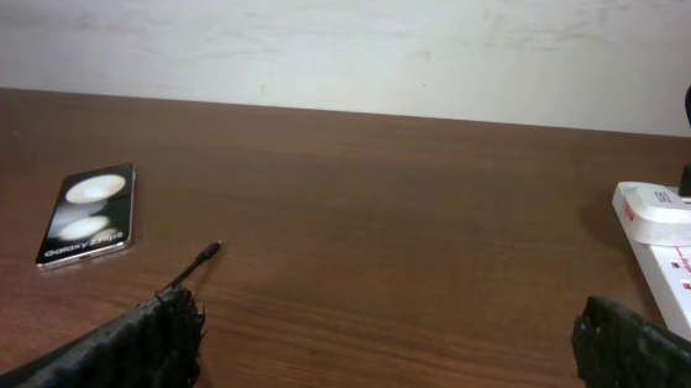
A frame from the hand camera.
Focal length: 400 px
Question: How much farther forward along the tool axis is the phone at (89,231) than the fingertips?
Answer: 24.6 cm

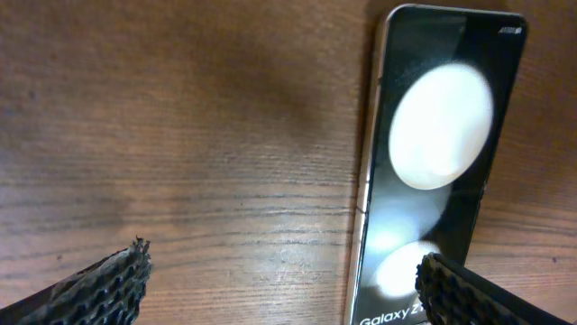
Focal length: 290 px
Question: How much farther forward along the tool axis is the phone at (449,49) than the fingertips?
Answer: 5.4 cm

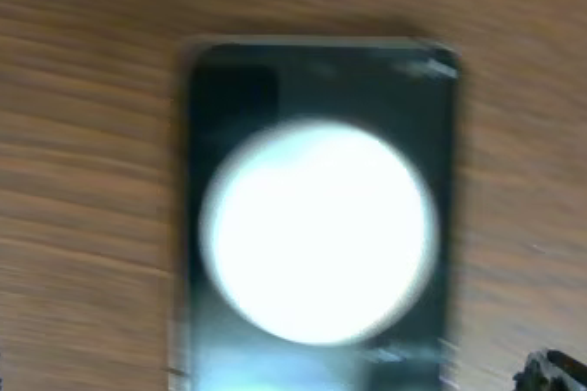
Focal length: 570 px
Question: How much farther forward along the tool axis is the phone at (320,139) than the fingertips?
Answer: 6.6 cm

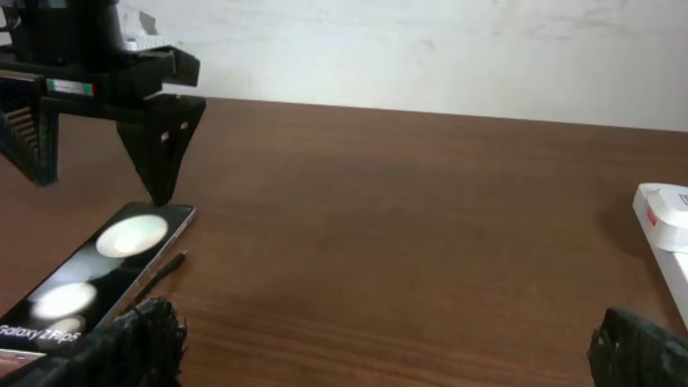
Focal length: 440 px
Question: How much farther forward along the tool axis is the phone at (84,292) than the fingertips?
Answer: 18.2 cm

